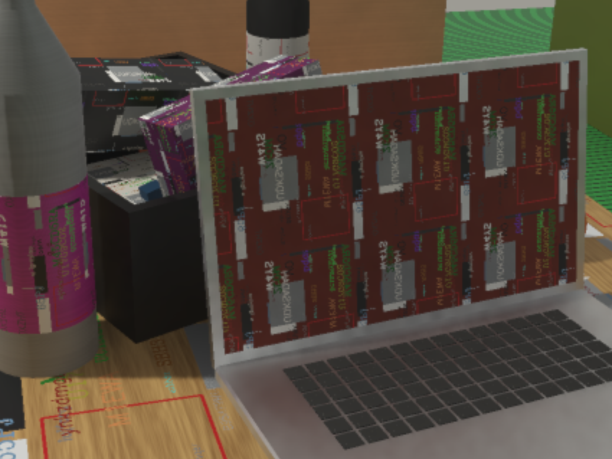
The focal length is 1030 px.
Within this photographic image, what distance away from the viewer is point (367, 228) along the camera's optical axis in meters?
0.840

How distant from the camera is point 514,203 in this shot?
35.20 inches

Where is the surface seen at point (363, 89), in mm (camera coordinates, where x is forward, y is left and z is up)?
(811, -45, 110)

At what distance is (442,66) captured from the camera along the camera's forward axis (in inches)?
32.93

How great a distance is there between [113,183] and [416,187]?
0.335 m

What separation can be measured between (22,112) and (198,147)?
0.128 meters

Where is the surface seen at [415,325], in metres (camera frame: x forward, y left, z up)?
(0.877, -0.093, -0.082)

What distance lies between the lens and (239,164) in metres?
0.782

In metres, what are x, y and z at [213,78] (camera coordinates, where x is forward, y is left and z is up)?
(1.109, 0.099, 0.163)

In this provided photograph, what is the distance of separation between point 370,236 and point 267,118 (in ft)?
0.447

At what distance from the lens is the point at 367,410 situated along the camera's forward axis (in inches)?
29.96

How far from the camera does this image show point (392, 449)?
0.719 metres

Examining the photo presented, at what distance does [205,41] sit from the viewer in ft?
4.739

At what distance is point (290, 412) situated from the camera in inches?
29.80

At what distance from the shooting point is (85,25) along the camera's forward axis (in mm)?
1388

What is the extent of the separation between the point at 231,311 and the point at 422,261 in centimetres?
17.3
